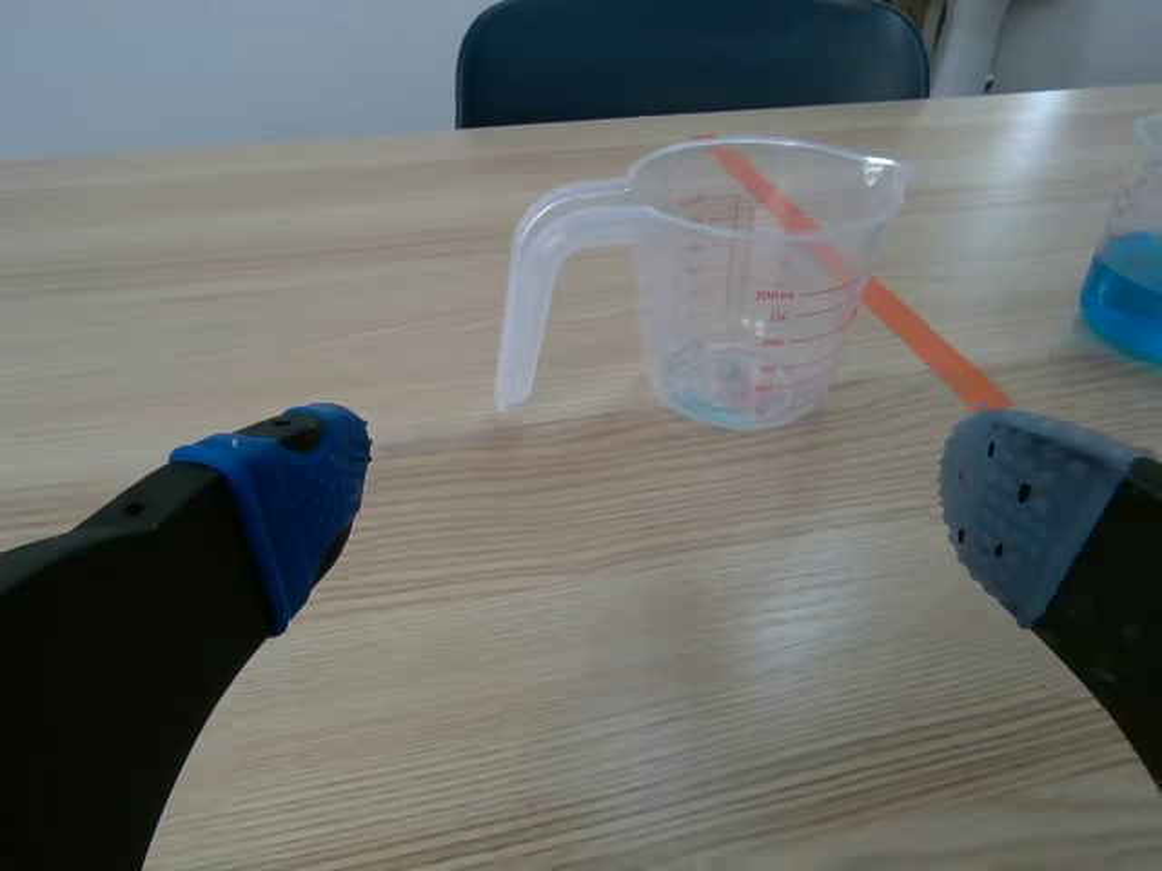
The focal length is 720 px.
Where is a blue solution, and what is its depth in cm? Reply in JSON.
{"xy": [1122, 282], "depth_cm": 30.4}
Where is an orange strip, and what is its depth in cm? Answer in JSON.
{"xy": [941, 358], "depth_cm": 31.7}
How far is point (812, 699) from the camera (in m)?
0.19
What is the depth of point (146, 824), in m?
0.07
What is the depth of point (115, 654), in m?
0.07
